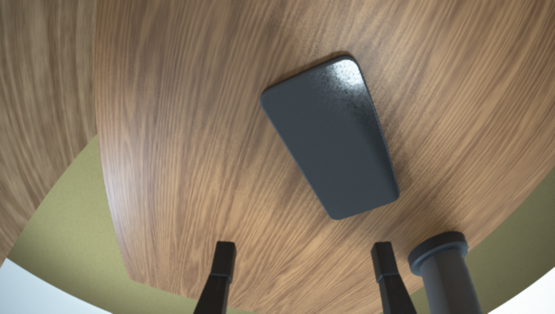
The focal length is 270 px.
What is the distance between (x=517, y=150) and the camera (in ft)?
0.669

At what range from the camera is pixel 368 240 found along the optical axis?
29.6 centimetres

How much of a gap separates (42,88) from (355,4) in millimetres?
577

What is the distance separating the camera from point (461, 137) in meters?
0.201

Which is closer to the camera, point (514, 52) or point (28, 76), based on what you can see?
point (514, 52)

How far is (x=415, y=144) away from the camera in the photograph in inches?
8.22

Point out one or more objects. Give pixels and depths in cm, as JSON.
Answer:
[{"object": "phone", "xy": [334, 136], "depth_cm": 19.9}]

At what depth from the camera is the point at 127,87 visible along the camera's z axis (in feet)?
0.613

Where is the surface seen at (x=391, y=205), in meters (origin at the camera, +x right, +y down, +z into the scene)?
(0.119, 0.051, 0.257)

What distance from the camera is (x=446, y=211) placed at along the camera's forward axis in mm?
263

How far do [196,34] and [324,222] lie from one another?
219 millimetres

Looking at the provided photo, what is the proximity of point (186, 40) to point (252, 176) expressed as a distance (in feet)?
0.424

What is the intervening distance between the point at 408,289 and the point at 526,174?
283mm

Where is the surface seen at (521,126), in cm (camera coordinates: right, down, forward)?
(24.3, -3.0, 18.7)

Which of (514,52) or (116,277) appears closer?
(514,52)

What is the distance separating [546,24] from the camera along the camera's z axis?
0.403 ft

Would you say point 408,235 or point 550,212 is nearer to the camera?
point 408,235

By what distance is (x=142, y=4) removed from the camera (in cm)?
14.7
